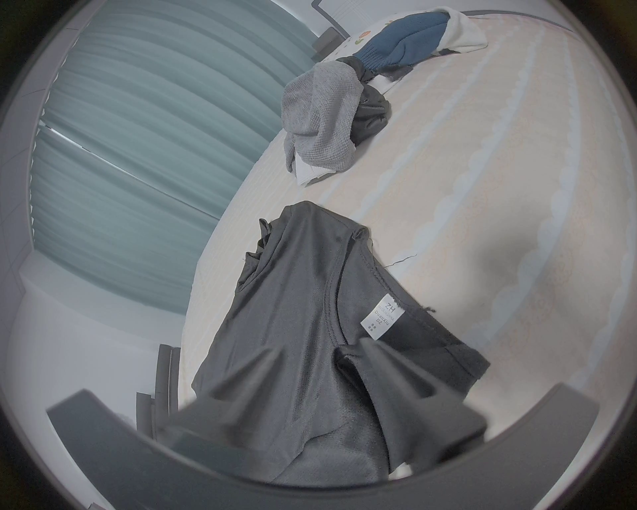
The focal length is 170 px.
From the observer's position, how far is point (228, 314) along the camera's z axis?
299mm

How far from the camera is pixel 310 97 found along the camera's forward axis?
196 mm

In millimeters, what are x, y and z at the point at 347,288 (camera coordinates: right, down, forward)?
(27, 29, 151)

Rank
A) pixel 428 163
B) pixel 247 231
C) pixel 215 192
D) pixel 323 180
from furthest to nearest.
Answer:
1. pixel 215 192
2. pixel 247 231
3. pixel 323 180
4. pixel 428 163

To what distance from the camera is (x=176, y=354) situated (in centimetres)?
155.6

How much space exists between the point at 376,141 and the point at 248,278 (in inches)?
11.20

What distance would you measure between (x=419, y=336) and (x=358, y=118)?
266 millimetres

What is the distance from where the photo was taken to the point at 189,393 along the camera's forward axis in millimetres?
414

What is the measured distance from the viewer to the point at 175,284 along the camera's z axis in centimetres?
161.8

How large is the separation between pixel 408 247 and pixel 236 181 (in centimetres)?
147.0

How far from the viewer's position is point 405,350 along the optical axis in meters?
0.10

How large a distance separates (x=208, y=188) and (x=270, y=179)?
1.06m

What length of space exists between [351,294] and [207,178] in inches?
58.81

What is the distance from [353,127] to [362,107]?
0.03 metres

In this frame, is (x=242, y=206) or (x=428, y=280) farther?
(x=242, y=206)

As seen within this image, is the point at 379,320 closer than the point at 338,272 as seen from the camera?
Yes

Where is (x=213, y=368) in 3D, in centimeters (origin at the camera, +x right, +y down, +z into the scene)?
(-22.6, 24.2, 29.3)

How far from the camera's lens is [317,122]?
19.3 centimetres

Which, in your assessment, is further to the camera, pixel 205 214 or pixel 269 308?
pixel 205 214

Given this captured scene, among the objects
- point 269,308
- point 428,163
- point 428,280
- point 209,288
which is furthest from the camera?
point 209,288

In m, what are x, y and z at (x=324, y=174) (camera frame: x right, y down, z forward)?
(0.010, -0.132, 0.265)

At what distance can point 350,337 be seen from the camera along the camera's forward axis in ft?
0.43

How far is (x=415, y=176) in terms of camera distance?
145 millimetres
